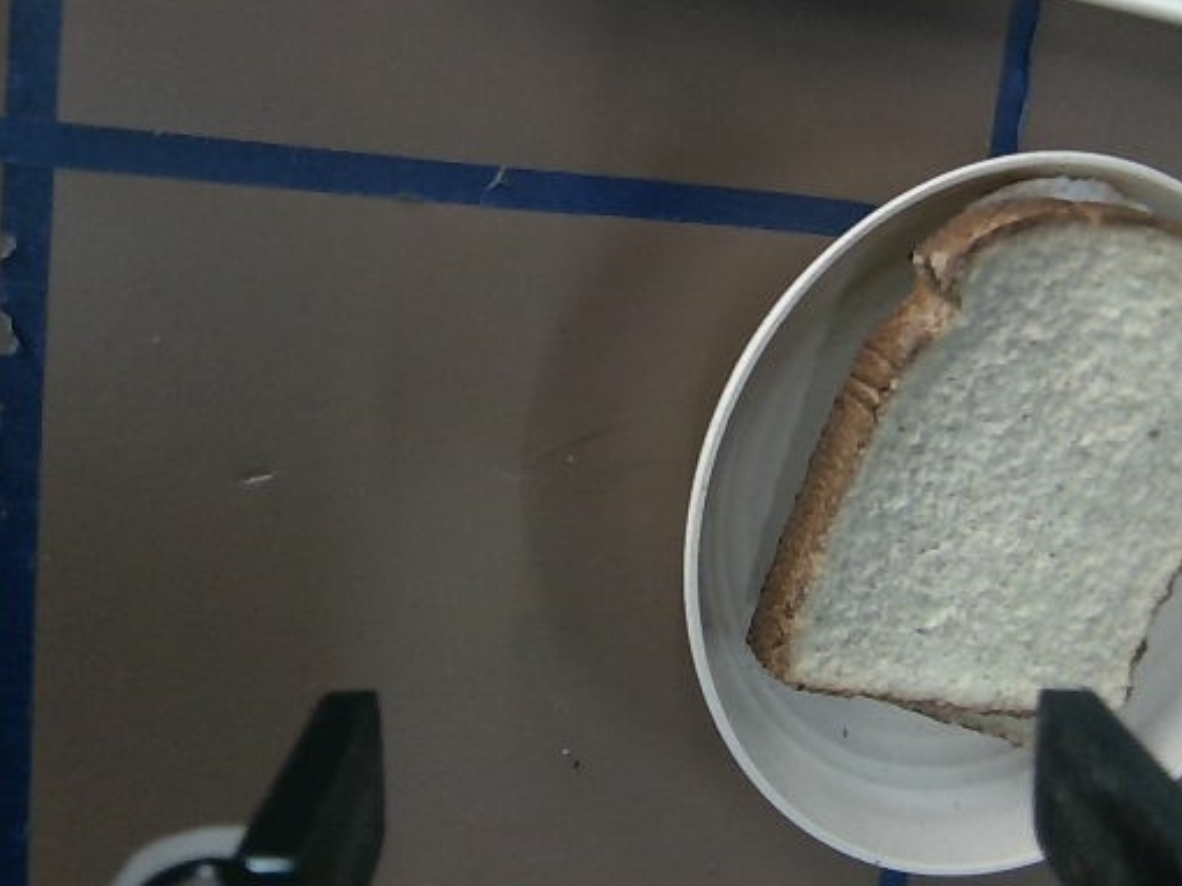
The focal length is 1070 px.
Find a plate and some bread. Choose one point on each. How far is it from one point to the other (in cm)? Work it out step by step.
Plate: pixel (905, 792), depth ≈ 30.5 cm
Bread: pixel (1034, 444), depth ≈ 26.4 cm
Gap across the image ≈ 10.5 cm
Depth gap = 30.5 - 26.4 = 4.1 cm
Total distance = √(gap across the image² + depth gap²) = √(10.5² + 4.1²) = 11.3 cm
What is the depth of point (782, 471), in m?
0.289
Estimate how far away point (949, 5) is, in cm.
28.5
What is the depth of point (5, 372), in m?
0.233
